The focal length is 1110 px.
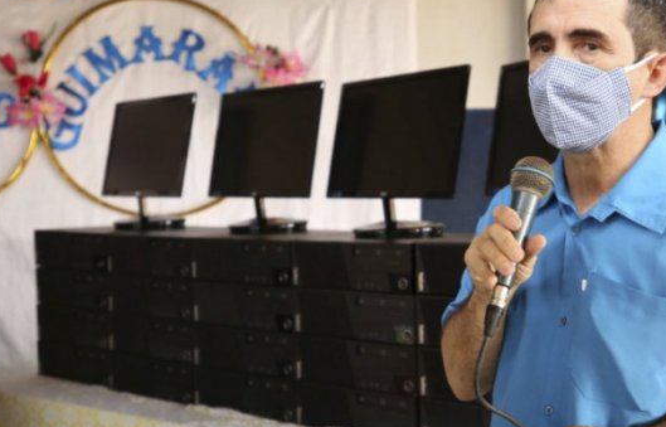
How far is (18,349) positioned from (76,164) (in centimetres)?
92

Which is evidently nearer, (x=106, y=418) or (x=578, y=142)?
(x=578, y=142)

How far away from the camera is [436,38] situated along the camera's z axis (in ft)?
17.0

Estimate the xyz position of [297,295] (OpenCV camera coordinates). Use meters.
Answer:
(-0.09, 0.21, 2.86)

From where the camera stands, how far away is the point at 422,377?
8.55 ft

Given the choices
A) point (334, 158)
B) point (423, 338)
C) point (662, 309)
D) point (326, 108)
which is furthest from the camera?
point (326, 108)

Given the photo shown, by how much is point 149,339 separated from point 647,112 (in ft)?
7.30

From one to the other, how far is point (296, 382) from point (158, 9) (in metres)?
2.79

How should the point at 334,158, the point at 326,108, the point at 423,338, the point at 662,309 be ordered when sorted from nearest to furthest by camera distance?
the point at 662,309 → the point at 423,338 → the point at 334,158 → the point at 326,108

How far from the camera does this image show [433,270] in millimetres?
2556

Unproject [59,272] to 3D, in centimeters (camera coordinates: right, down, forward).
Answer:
(-92, 20, 373)

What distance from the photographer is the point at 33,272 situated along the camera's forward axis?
523cm

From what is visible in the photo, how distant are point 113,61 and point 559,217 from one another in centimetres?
403

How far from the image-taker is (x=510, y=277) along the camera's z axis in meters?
1.31

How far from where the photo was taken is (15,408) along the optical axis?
3.53m

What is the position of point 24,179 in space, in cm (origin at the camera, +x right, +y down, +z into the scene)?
(-145, -16, 520)

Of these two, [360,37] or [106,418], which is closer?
[106,418]

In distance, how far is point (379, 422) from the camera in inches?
107

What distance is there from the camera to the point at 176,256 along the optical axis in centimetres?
324

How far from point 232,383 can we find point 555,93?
1.90m

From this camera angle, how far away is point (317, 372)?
2.85 metres

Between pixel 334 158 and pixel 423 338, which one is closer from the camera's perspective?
pixel 423 338

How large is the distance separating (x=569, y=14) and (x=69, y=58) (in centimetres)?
417
